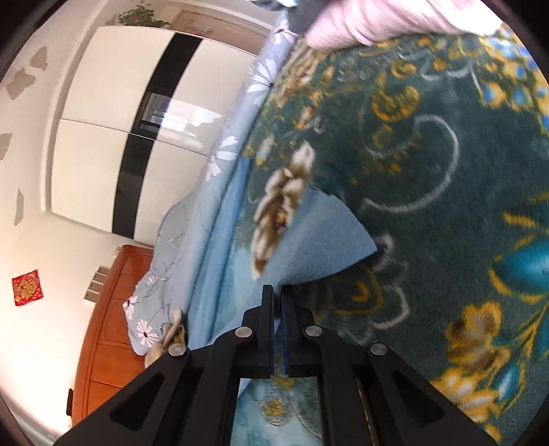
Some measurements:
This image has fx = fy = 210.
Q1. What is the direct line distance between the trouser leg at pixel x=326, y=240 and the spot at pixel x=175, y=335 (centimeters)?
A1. 81.3 cm

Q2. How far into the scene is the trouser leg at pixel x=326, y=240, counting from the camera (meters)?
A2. 0.130 m

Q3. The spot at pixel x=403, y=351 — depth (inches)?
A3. 3.1 in

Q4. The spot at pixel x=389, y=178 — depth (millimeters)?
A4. 110 mm

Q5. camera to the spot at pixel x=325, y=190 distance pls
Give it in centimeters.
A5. 16.8 cm

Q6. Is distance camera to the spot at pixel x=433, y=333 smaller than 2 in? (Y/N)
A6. N

